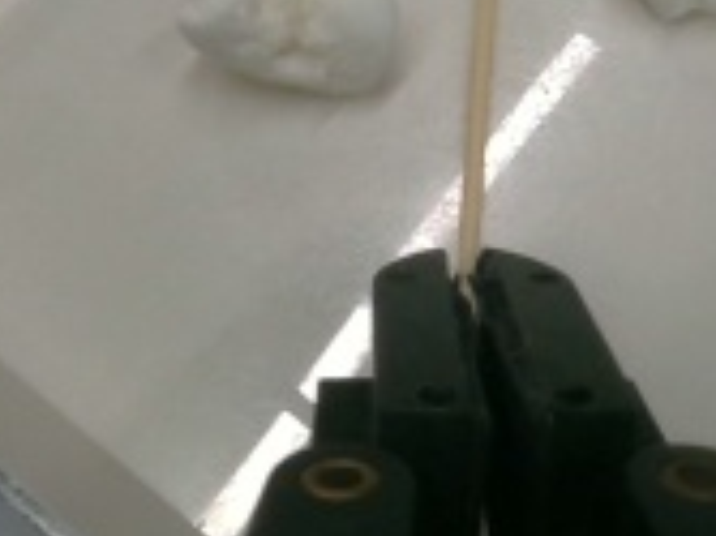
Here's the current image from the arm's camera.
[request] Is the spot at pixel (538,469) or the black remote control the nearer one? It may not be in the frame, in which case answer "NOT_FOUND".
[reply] NOT_FOUND
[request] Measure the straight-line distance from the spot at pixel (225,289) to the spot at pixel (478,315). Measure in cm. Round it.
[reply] Around 4cm, point to point.
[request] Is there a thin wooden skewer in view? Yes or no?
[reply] Yes
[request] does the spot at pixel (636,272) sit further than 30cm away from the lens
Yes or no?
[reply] No
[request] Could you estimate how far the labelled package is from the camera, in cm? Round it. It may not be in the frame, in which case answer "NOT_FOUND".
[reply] NOT_FOUND
